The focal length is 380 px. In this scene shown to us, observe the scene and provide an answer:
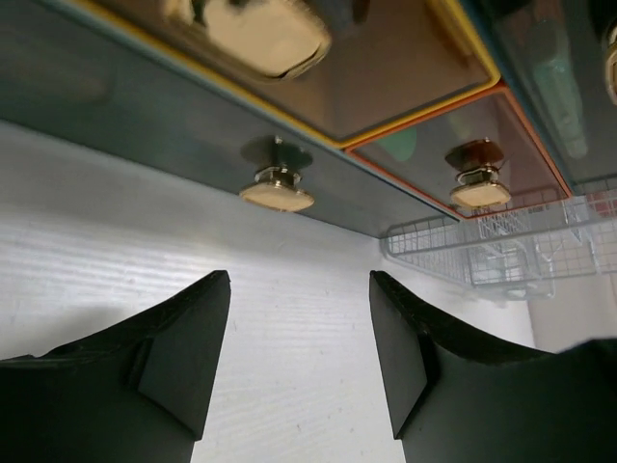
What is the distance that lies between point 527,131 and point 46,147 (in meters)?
0.206

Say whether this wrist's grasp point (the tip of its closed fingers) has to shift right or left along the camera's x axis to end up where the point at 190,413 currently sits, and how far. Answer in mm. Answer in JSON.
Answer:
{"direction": "left", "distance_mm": 27}

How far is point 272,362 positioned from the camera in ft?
0.748

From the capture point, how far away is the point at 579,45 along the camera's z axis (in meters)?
0.114

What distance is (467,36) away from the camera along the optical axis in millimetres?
107

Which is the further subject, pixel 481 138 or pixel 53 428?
pixel 481 138

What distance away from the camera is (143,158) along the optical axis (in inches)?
6.91

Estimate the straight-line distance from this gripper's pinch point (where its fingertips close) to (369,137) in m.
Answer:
0.068

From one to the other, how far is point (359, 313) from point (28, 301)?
223 millimetres

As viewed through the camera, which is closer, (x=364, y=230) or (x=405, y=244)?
(x=364, y=230)

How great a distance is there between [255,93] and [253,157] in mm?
50

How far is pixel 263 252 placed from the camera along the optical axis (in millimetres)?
239

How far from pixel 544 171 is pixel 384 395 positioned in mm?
209

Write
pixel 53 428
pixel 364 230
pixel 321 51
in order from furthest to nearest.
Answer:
1. pixel 364 230
2. pixel 321 51
3. pixel 53 428

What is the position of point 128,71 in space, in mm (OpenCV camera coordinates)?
(-57, -51, 116)

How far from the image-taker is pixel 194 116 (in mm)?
142

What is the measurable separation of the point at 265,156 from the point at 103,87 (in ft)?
0.237

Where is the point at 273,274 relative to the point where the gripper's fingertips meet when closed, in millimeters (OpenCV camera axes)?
(-19, 8, 93)

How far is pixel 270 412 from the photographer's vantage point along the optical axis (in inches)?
8.64

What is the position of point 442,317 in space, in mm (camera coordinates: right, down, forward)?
(32, 20, 92)

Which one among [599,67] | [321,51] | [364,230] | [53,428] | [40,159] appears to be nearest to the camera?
[53,428]

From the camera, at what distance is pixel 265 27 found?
0.087 m

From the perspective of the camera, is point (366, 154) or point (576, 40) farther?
point (366, 154)

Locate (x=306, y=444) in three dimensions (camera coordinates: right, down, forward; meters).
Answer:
(-0.003, 0.130, 0.236)

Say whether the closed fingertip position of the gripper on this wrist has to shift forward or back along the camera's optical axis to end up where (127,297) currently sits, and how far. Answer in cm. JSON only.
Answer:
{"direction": "forward", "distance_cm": 2.1}

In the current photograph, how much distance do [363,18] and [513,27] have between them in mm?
43

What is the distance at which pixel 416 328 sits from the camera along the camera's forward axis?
86mm
